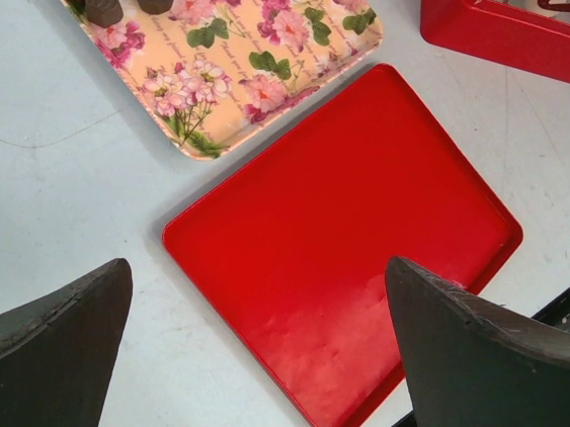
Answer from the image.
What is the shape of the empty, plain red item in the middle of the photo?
It is a rectangle with rounded corners.
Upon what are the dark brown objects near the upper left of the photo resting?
On the floral-patterned tray
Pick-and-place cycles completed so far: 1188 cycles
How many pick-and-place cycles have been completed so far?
1188 cycles
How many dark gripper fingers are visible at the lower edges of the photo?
Two gripper fingers are visible.
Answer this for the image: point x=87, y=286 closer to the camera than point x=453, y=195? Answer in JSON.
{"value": true}
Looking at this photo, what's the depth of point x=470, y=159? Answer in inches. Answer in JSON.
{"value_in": 15.8}
